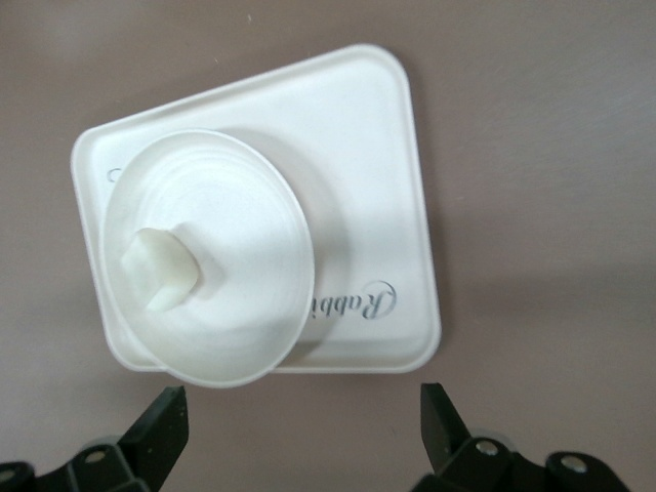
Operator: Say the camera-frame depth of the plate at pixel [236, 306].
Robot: 0.327 m
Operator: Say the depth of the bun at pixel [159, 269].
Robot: 0.293 m
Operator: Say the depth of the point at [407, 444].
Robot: 0.296 m
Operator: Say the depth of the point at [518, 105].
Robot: 0.240 m
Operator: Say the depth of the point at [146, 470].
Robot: 0.115 m
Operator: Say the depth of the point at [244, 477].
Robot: 0.352 m
